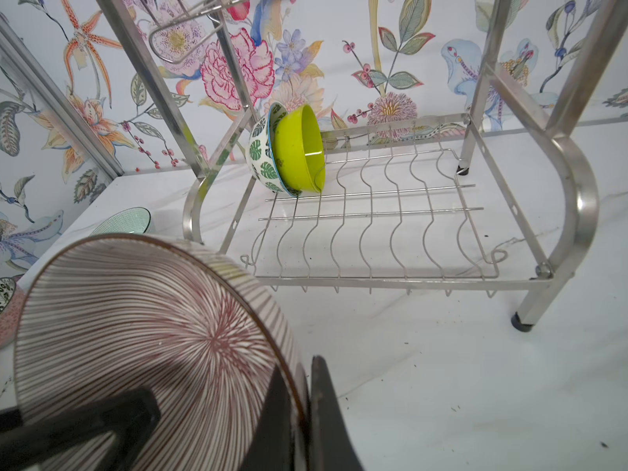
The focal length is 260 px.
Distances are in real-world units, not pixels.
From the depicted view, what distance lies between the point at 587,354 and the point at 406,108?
41.5 cm

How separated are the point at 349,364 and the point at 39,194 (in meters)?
0.735

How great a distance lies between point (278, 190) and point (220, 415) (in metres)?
0.262

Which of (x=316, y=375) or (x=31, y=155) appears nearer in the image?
(x=316, y=375)

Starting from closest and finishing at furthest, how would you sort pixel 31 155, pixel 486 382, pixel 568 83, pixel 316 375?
pixel 316 375
pixel 568 83
pixel 486 382
pixel 31 155

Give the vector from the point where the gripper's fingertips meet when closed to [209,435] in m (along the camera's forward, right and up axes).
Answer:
(0.025, -0.041, -0.039)

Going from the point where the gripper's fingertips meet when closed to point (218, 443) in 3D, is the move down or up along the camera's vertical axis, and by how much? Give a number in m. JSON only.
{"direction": "down", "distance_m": 0.041}

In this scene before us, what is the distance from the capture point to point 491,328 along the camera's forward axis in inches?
10.92

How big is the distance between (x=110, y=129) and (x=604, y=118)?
1000 millimetres

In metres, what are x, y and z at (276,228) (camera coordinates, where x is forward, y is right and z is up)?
(0.423, -0.064, 0.012)

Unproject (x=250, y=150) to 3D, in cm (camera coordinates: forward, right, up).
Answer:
(33.0, -8.3, 10.3)

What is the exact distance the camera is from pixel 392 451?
0.232 m

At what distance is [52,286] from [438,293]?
32.3 cm

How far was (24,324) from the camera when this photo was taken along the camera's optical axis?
0.091m

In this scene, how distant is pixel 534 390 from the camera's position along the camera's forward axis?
24.2 cm

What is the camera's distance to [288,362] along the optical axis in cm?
7.3

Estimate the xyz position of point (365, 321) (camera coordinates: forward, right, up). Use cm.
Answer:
(30.3, 5.6, -8.9)

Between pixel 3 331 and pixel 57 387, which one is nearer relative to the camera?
pixel 57 387

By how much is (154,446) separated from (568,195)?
0.923 feet

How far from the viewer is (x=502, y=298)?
0.964ft

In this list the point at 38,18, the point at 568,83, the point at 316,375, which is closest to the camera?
the point at 316,375

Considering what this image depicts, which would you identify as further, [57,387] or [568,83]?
[568,83]

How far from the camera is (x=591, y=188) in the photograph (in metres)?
0.184

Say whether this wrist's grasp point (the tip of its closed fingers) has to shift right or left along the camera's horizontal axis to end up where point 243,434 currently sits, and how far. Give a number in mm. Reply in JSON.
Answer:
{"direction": "left", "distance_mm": 24}

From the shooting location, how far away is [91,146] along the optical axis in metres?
0.628

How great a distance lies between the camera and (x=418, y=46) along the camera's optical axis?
43.6 cm

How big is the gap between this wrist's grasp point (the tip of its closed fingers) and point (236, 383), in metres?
0.049
